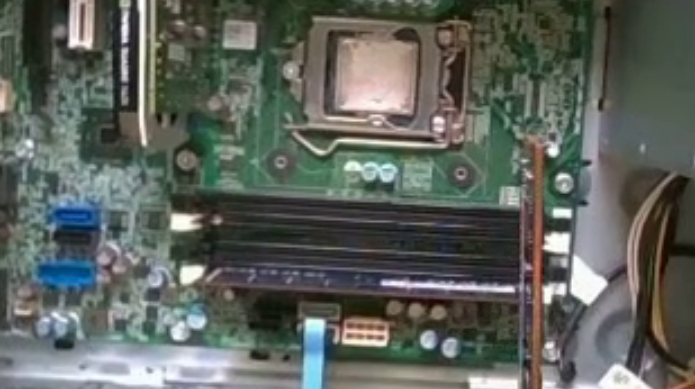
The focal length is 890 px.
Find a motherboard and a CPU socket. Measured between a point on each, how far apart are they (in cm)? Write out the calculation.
Motherboard: at (241, 158), depth: about 36.9 cm
CPU socket: at (367, 75), depth: about 36.3 cm
Difference across the image: about 6.3 cm
Depth difference = 36.9 - 36.3 = 0.6 cm
Distance = sqrt(difference across the image^2 + depth difference^2) = sqrt(6.3^2 + 0.6^2) = 6.3 cm
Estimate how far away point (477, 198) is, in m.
0.38
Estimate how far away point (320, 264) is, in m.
0.37
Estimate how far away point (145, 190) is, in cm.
36.9
